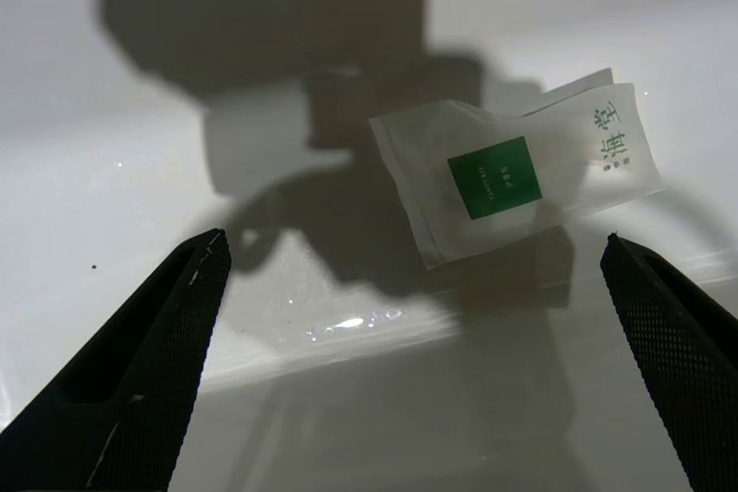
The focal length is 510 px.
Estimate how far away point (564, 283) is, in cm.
22.3
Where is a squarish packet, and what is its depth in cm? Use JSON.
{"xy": [515, 176], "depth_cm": 18.6}
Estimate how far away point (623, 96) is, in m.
0.176
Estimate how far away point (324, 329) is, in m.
0.226
